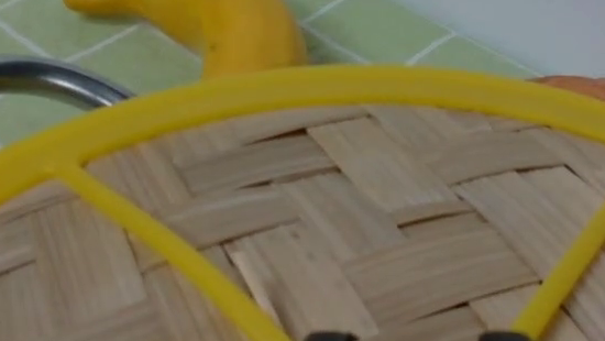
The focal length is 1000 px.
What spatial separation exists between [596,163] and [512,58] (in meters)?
0.208

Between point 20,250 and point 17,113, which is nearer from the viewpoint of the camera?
point 20,250

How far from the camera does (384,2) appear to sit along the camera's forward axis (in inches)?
15.75

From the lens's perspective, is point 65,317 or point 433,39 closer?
point 65,317

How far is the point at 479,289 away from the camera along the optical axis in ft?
0.495

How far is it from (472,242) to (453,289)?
0.012 meters

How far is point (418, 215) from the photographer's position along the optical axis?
0.166 metres

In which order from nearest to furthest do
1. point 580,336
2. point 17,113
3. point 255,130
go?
point 580,336, point 255,130, point 17,113

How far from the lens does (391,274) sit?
0.155 meters

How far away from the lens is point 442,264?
0.156 metres

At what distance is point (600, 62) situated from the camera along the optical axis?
0.348m

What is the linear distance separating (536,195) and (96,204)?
7.5 centimetres

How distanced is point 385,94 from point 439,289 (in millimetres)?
54

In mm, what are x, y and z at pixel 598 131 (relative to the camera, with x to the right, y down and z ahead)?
(55, -7, 182)

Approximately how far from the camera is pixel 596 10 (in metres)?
0.338

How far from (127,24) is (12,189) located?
0.730 feet

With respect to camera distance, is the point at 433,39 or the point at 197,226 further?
the point at 433,39

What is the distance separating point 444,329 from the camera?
14.5 centimetres

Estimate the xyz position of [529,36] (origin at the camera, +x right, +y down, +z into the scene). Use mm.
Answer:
(85, -50, 366)

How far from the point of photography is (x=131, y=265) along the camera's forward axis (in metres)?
0.161

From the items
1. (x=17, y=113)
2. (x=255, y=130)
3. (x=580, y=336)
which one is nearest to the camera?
(x=580, y=336)

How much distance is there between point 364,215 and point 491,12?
0.227m

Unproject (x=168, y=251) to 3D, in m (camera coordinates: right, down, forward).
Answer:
(-0.021, 0.013, 0.162)
